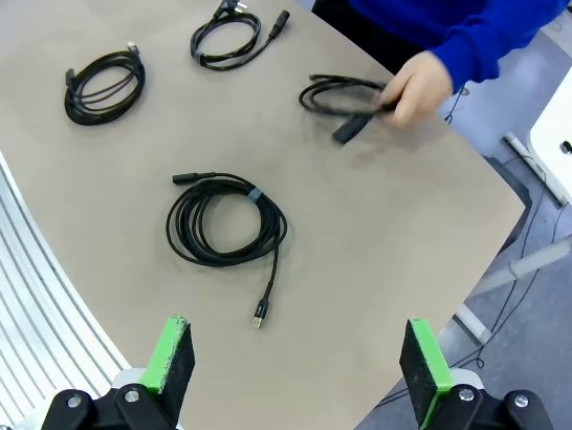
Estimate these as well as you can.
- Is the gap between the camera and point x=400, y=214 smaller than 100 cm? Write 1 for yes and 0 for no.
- 1
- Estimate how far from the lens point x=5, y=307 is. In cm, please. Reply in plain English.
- Roughly 52.3 cm from the viewpoint.
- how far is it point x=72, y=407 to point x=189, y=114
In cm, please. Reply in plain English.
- Estimated: 50.7 cm.
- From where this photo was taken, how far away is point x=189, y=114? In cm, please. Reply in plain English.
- Somewhere near 53.8 cm.
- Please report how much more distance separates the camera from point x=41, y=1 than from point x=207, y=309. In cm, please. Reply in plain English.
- Just about 18.6 cm.
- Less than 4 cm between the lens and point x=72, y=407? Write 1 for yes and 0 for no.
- 0
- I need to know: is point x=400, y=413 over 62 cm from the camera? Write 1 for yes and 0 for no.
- 1
